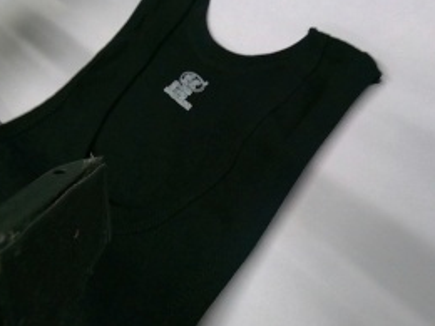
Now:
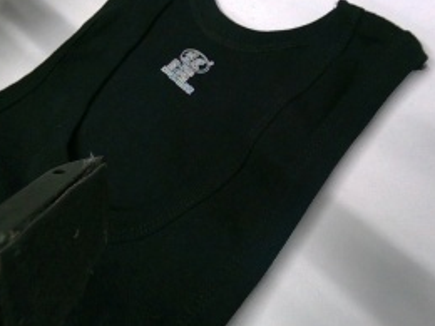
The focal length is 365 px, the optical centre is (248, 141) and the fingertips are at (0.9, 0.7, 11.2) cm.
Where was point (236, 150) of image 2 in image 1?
[227, 154]
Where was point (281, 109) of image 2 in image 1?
[263, 120]
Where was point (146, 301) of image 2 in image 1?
[154, 280]
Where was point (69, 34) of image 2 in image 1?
[84, 61]
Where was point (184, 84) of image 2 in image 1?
[183, 101]
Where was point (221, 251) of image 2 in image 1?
[215, 236]
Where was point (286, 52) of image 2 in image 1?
[267, 72]
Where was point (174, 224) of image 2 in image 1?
[176, 217]
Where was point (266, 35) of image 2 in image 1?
[251, 59]
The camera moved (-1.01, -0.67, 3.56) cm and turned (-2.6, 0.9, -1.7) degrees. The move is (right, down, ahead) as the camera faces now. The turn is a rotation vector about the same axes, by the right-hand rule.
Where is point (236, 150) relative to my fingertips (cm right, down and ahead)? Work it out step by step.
In image 1: (227, 154)
Lens distortion: small
With the camera's turn undone = (227, 154) rotated by (2.6, -0.9, 1.7) degrees = (221, 137)
Shift in x = 221 − 236 = -15 px
Pixels from centre = 221 − 248 = -27 px
Depth = (focal length × move right − pixels from centre × move ahead) / shift = (365 × (-1.01) − (-27) × 3.56) / (-15) = (-368.65 − (-96.12)) / (-15) = -272.53 / (-15) = 18.2 cm
Right of the camera = (x − centre x) × depth / focal length = (236 − 248) × 18.2 / 365 = -0.6 cm
Down from the camera = (y − centre y) × depth / focal length = (150 − 141) × 18.2 / 365 = 0.4 cm
Offset = (right, down, depth) − fingertips = (-0.6, 0.4, 18.2) − (0.9, 0.7, 11.2) = (-1.5, -0.3, 7.0) cm
Between the fingers? no
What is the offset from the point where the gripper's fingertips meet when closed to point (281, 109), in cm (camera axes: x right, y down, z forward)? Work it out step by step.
In image 1: (263, 120)
Lens distortion: small
With the camera's turn undone = (263, 120) rotated by (2.6, -0.9, 1.7) degrees = (258, 104)
Shift in x = 258 − 281 = -23 px
Pixels from centre = 258 − 248 = 10 px
Depth = (focal length × move right − pixels from centre × move ahead) / shift = (365 × (-1.01) − 10 × 3.56) / (-23) = (-368.65 − 35.6) / (-23) = -404.25 / (-23) = 17.6 cm
Right of the camera = (x − centre x) × depth / focal length = (281 − 248) × 17.6 / 365 = 1.6 cm
Down from the camera = (y − centre y) × depth / focal length = (109 − 141) × 17.6 / 365 = -1.5 cm
Offset = (right, down, depth) − fingertips = (1.6, -1.5, 17.6) − (0.9, 0.7, 11.2) = (0.7, -2.2, 6.4) cm
Between the fingers? no
